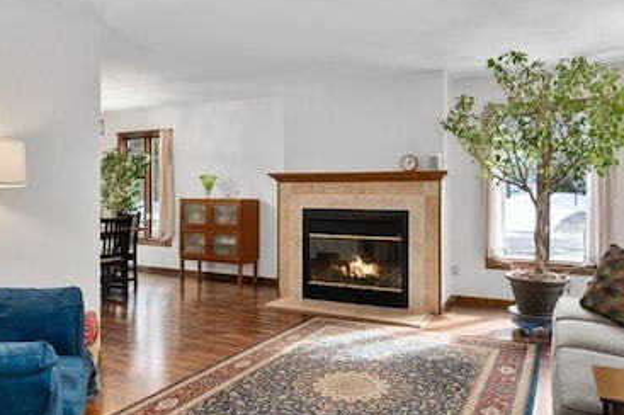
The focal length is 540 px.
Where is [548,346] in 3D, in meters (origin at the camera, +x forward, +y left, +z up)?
(4.17, -1.81, -1.06)

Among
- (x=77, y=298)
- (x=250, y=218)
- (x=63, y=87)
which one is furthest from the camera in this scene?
(x=250, y=218)

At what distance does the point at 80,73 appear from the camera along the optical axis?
3.66 meters

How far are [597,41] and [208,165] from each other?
482 centimetres

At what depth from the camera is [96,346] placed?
372cm

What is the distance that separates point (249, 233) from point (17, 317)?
4.36m

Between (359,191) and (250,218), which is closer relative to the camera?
(359,191)

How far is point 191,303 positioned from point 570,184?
155 inches

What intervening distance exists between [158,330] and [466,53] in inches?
139

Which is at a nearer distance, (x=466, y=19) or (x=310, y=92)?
(x=466, y=19)

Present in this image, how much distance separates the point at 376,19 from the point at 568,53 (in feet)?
6.41

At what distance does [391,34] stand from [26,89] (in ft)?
8.49

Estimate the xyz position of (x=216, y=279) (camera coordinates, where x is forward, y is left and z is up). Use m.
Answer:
(7.11, 1.25, -0.95)

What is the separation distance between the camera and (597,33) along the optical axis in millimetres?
4070

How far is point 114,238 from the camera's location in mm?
5810

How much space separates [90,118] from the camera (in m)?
3.73

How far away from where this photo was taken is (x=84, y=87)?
12.1 feet

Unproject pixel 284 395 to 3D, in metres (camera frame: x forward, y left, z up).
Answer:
(3.15, 0.16, -1.09)

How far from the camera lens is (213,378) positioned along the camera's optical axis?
11.2 feet

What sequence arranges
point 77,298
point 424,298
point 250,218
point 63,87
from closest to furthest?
point 77,298
point 63,87
point 424,298
point 250,218

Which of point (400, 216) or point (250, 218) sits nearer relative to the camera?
point (400, 216)

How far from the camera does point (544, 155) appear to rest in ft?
13.9

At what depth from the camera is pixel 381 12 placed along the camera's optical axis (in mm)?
3658
